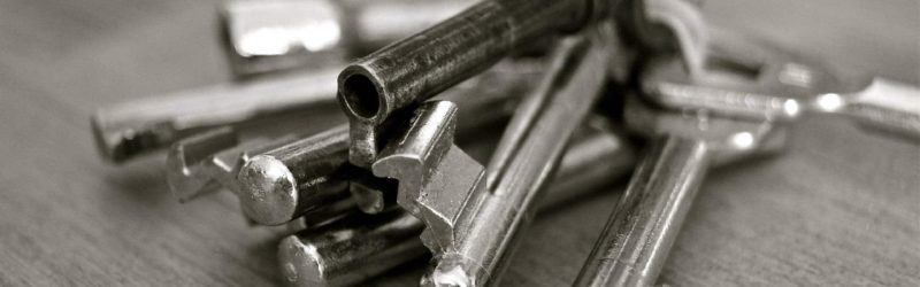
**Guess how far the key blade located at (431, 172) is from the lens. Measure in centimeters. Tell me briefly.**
Its depth is about 15 centimetres.

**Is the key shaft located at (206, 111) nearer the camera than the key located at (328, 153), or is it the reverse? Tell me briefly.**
That would be the key.

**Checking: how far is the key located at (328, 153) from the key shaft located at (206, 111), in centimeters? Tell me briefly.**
Straight line: 4 centimetres.

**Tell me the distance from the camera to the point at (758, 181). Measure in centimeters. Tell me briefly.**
I'd say 18 centimetres.

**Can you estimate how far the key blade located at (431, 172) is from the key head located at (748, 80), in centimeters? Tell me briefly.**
About 6 centimetres, straight-line.

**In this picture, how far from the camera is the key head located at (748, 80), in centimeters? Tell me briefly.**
Looks like 19 centimetres.

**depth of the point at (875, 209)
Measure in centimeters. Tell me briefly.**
About 18 centimetres.

